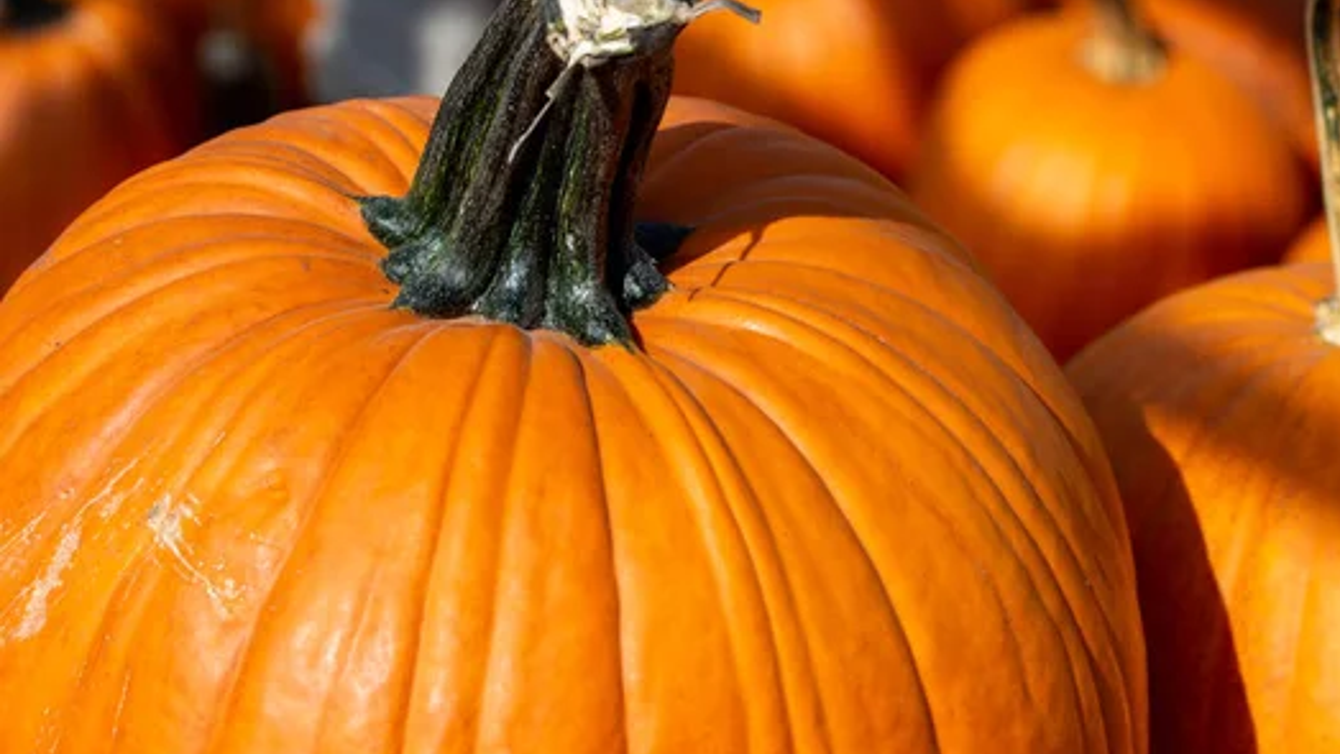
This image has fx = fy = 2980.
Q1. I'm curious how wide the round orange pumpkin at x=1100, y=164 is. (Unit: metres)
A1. Roughly 0.16 metres.

